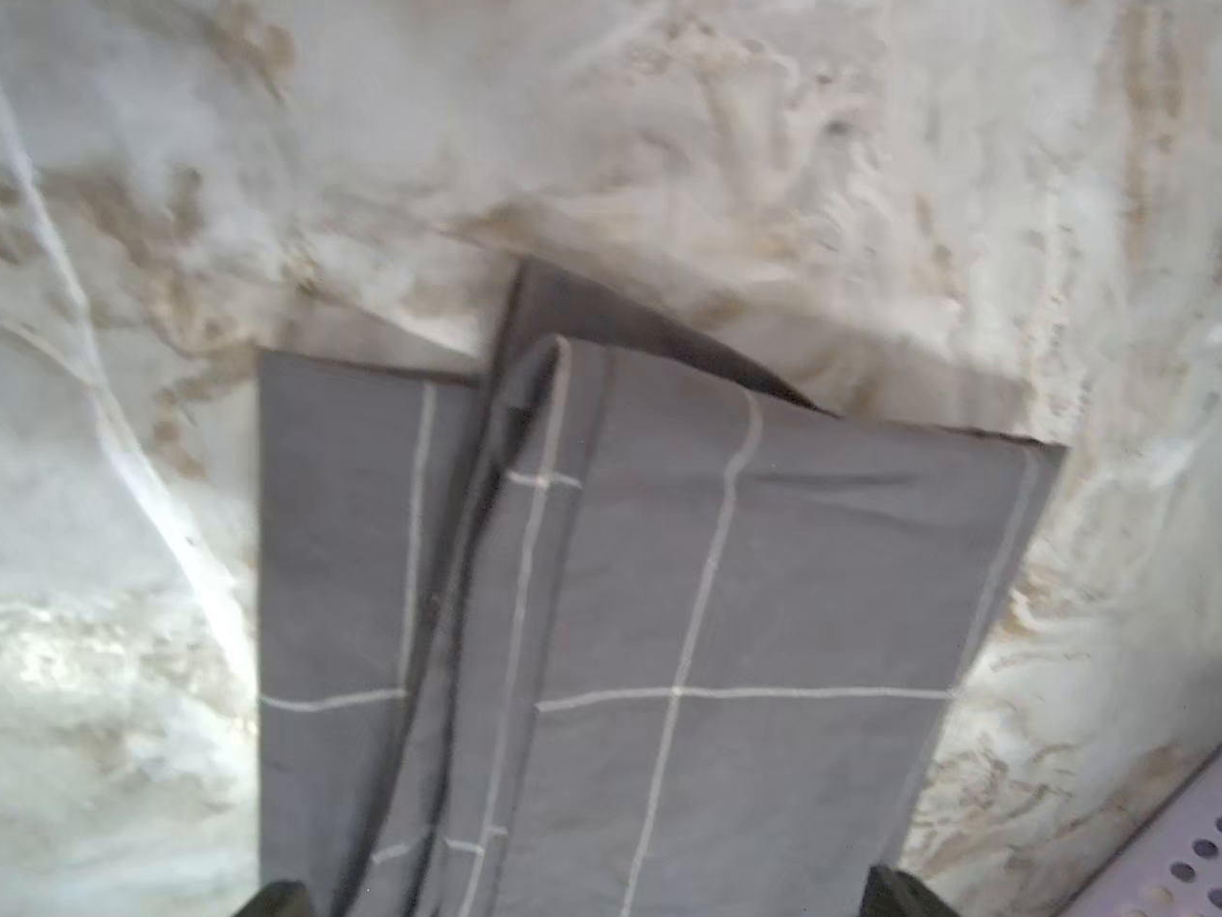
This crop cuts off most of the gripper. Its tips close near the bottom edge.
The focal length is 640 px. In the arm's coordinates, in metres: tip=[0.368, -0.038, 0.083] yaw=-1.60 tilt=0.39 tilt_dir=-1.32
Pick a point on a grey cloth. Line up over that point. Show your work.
Grey cloth: pixel (629, 595)
Where the gripper would land: (501, 687)
Gap right in the picture ≈ 0.031 m
Gap up in the picture ≈ 0.016 m
Picture right, in the arm's axes = (cos(yaw), sin(yaw)) = (cos(-1.60), sin(-1.60)) = (-0.029, -1.000)
Picture up, in the arm's axes = (-sin(yaw), cos(yaw)) = (1.000, -0.029)
Move = gap right * picture right + gap up * picture up = 0.031 * (-0.029, -1.000) + 0.016 * (1.000, -0.029) = (0.015, -0.031) m
New position = tip + move = (0.368, -0.038) + (0.015, -0.031) = (0.383, -0.069) m
Length of the move = sqrt(0.015^2 + (-0.031)^2) = 0.034 m
Lined up already (within 0.02 m)? 0.034 >= 0.02, so no
